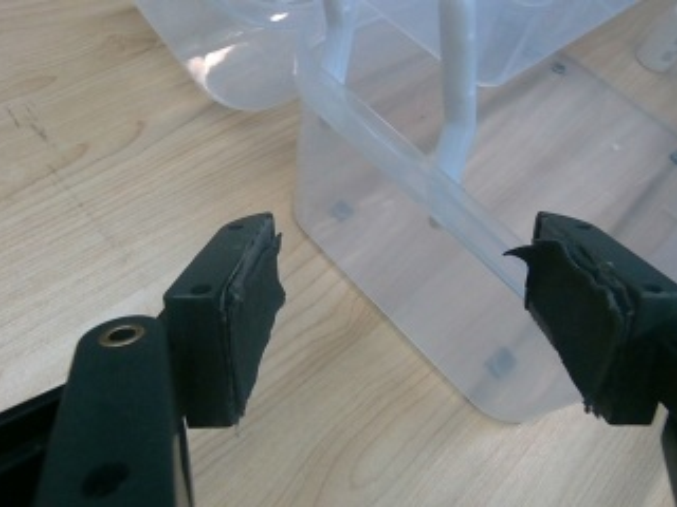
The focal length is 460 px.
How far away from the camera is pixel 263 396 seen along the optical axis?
0.672 ft

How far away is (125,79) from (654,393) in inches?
12.38

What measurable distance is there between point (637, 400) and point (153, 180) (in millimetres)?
244

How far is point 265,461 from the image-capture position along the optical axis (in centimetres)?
19.1

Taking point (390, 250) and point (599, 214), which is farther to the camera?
point (599, 214)

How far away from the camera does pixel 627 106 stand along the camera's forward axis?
1.186 ft

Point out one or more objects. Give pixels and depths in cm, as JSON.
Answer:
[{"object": "bottle", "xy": [669, 36], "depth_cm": 37.8}]

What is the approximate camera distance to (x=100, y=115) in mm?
275

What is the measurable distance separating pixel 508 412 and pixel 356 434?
0.229 ft

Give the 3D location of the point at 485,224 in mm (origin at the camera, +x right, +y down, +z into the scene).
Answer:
(46, -9, 141)

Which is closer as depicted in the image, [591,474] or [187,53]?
[591,474]

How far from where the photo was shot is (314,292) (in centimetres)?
23.5

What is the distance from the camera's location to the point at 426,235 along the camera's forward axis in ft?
0.575

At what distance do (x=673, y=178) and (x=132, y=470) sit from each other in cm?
39.4

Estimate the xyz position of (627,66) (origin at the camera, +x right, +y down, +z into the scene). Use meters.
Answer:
(0.264, -0.172, 0.399)

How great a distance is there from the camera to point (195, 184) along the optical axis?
0.259 meters

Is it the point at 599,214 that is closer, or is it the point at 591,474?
the point at 591,474

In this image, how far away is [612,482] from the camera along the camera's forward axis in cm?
20.3
